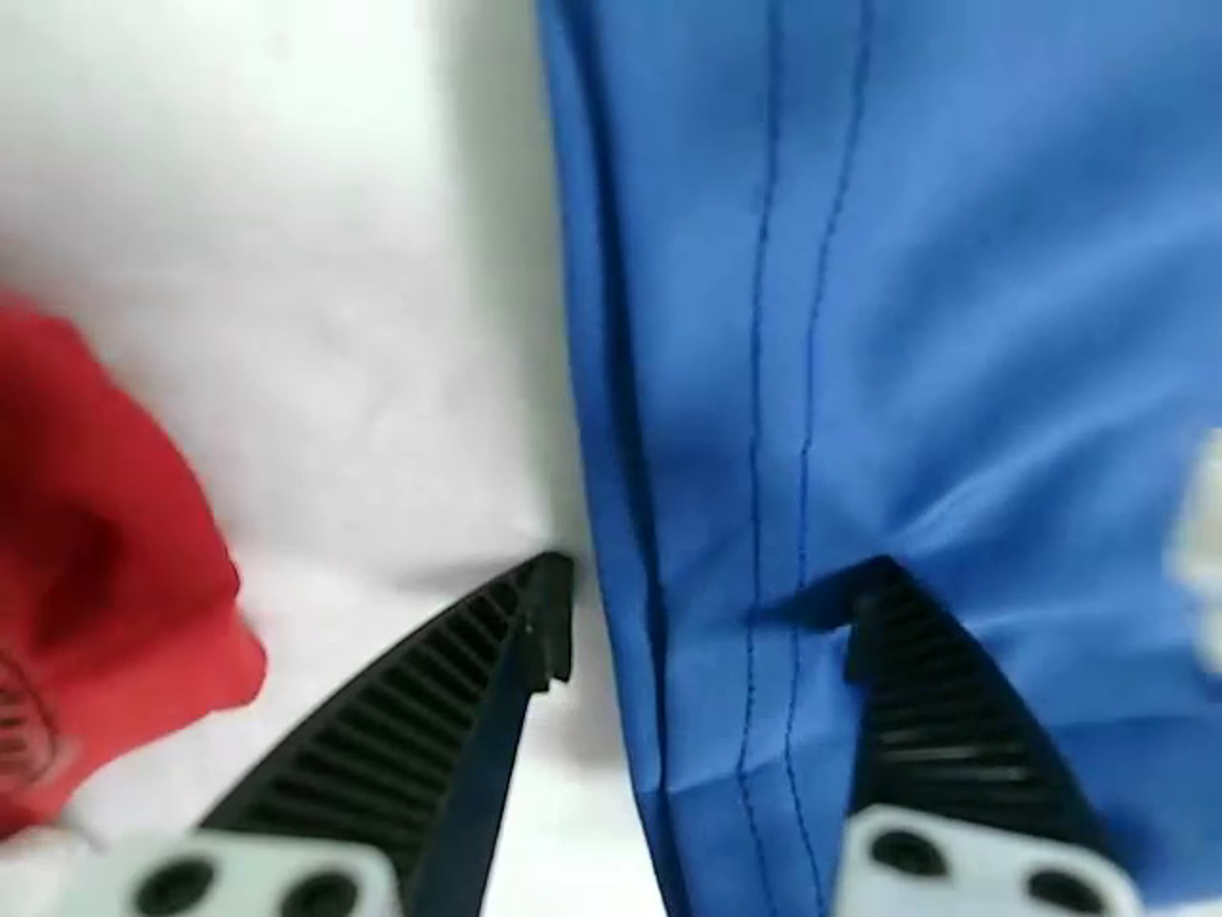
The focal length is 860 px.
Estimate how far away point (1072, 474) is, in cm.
10.7
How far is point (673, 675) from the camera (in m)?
0.12
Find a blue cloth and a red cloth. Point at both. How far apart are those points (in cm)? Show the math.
Blue cloth: pixel (892, 247), depth ≈ 9.0 cm
Red cloth: pixel (125, 639), depth ≈ 10.1 cm
Difference across the image ≈ 9.6 cm
Depth difference = 10.1 − 9.0 = 1.1 cm
Distance = √(difference across the image² + depth difference²) = √(9.6² + 1.1²) = 9.7 cm
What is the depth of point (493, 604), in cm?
10.8
